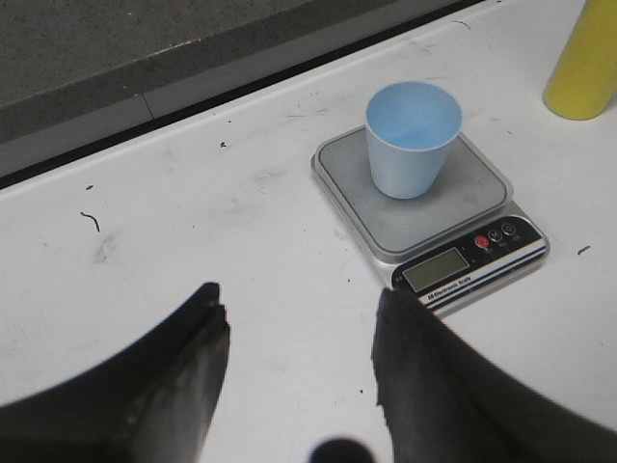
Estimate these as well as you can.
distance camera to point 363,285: 42.3 centimeters.
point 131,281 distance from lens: 44.0 centimeters.
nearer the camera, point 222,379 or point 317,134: Point 222,379.
